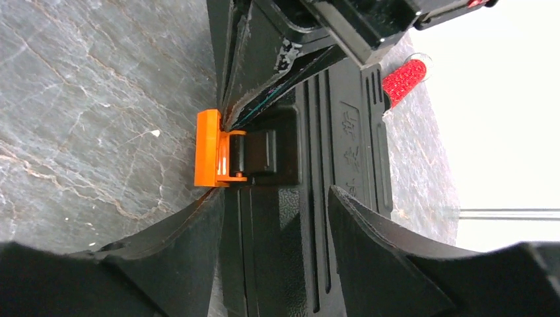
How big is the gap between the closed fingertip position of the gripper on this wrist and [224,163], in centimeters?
3.4

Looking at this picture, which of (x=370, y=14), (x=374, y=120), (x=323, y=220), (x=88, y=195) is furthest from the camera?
(x=374, y=120)

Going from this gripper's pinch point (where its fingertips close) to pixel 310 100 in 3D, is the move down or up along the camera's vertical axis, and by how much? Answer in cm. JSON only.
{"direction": "up", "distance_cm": 5.3}

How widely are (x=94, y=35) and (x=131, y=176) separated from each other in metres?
0.076

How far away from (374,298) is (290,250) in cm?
7.5

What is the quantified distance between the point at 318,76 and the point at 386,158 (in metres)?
0.103

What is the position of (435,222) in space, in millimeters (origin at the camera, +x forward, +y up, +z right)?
(544, -120, 301)

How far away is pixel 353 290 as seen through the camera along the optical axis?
0.323 ft

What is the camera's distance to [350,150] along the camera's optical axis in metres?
0.200

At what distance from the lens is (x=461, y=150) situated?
66.8 cm

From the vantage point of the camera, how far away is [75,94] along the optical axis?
0.139 meters

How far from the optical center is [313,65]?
137 millimetres

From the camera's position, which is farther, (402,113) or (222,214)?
(402,113)

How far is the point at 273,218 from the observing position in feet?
0.499

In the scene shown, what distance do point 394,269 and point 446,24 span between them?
629mm

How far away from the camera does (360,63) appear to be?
0.073 m

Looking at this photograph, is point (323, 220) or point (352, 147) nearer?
point (323, 220)

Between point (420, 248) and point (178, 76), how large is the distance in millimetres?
167

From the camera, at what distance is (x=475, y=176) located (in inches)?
27.00

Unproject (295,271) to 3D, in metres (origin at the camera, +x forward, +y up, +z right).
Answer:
(0.148, -0.058, 0.009)

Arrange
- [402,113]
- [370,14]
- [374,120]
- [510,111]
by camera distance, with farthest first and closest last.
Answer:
[510,111], [402,113], [374,120], [370,14]

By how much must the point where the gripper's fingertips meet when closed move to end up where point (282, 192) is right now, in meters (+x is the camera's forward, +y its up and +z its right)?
(0.003, 0.000, 0.003)

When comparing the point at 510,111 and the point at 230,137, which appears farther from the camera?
the point at 510,111

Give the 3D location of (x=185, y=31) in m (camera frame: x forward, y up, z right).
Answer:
(0.190, 0.086, -0.063)

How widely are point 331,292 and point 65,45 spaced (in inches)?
7.52

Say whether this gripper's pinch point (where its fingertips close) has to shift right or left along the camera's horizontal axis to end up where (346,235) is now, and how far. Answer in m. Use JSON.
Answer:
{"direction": "right", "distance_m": 0.027}

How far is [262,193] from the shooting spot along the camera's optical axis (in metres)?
0.156
